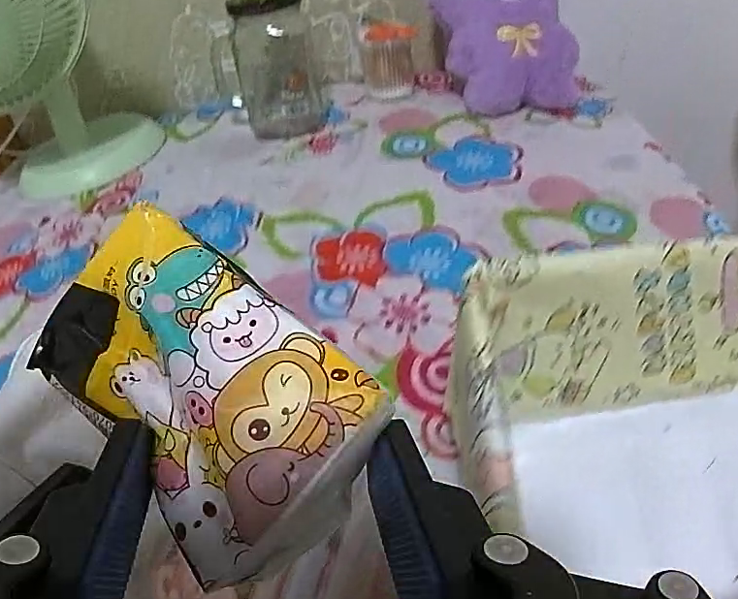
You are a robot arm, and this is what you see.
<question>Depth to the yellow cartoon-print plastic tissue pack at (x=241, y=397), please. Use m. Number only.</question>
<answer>0.105</answer>
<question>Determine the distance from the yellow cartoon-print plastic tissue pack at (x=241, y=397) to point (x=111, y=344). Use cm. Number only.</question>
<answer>3.6</answer>
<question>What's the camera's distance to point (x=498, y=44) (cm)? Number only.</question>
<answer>52.3</answer>
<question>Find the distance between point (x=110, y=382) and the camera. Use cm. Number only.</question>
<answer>11.8</answer>
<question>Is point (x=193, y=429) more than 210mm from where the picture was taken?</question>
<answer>no</answer>
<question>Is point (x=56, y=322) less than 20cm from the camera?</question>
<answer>yes</answer>
